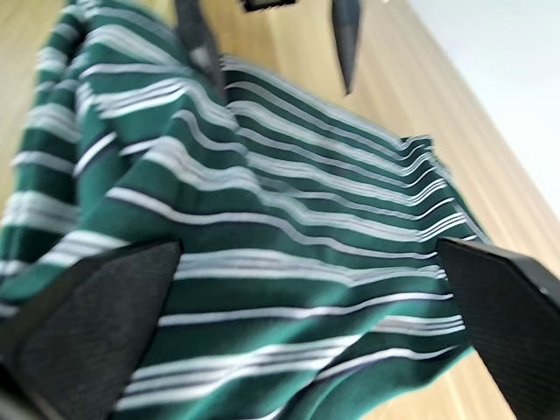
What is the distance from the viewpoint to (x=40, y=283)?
0.257 ft

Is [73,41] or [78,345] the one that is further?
[73,41]

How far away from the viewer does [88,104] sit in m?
0.123

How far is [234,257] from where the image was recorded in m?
0.125

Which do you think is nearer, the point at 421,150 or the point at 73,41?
the point at 73,41

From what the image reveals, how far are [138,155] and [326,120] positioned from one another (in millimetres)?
186

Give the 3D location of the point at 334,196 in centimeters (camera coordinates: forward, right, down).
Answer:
(20.9, 3.7, -2.3)

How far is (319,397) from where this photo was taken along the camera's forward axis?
125 mm

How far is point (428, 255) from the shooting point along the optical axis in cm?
23.6

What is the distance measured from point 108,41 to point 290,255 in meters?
0.149

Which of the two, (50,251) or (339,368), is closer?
(50,251)

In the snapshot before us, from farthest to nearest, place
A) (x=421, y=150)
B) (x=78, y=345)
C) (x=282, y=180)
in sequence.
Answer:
1. (x=421, y=150)
2. (x=282, y=180)
3. (x=78, y=345)

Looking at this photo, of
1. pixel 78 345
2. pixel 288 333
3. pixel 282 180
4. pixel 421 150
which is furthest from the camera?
pixel 421 150

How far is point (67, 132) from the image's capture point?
0.118 meters

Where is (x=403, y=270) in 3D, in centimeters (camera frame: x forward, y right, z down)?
(20.5, 8.9, 3.5)

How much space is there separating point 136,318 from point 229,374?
0.141 ft

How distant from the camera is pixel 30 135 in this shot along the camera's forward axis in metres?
0.108

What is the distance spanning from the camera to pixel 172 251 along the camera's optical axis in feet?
0.377

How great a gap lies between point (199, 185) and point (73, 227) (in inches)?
2.01

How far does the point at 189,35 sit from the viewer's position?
0.151 meters

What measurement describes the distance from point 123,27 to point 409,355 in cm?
25.6

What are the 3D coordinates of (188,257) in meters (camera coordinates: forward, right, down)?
(0.115, -0.043, 0.014)

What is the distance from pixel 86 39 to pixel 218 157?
97 millimetres
